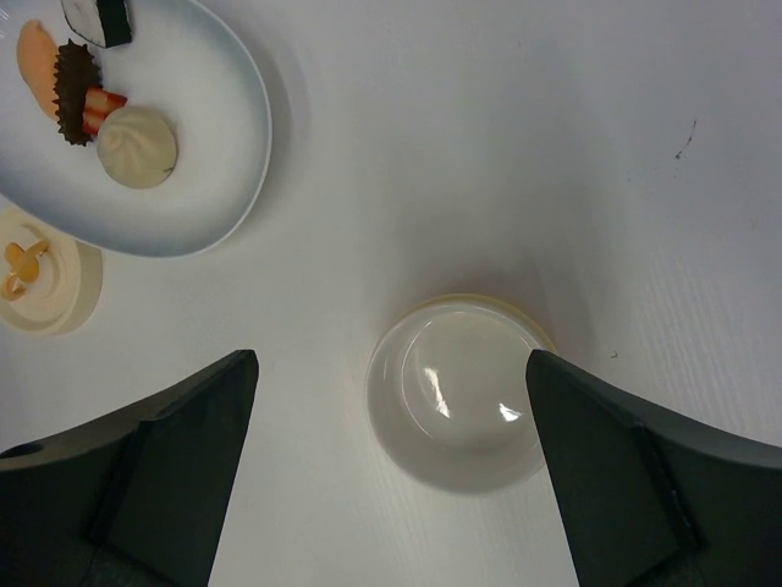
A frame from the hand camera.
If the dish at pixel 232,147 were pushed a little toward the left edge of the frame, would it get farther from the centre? yes
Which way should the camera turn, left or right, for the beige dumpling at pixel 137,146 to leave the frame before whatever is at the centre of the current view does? right
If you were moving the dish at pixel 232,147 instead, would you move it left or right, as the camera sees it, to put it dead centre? right
